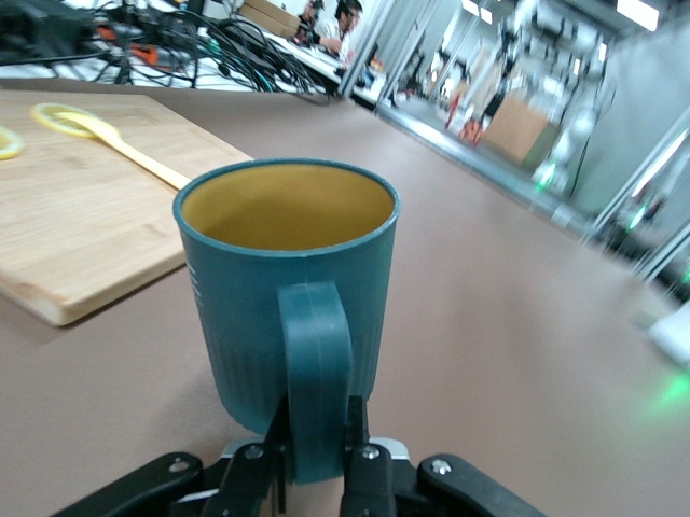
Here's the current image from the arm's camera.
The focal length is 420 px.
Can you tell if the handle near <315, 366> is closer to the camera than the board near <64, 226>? Yes.
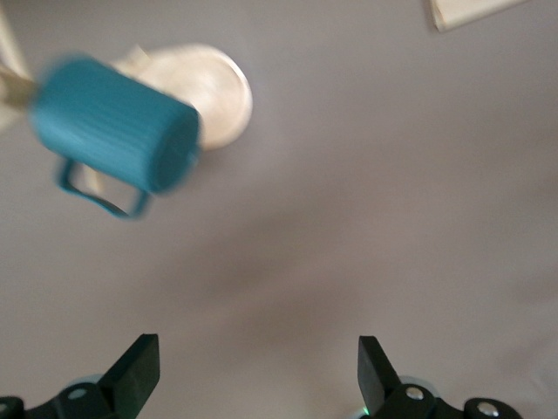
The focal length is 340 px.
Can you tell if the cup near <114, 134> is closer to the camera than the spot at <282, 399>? Yes.
